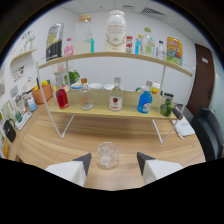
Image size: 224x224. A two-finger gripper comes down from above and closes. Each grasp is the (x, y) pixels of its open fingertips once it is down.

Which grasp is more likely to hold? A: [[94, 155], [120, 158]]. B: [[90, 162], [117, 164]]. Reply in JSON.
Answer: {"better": "A", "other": "slips"}

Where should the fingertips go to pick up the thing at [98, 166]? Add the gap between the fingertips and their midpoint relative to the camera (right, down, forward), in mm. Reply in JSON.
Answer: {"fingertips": [[94, 156], [121, 156]], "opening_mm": 89, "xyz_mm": [-13, 142, 256]}

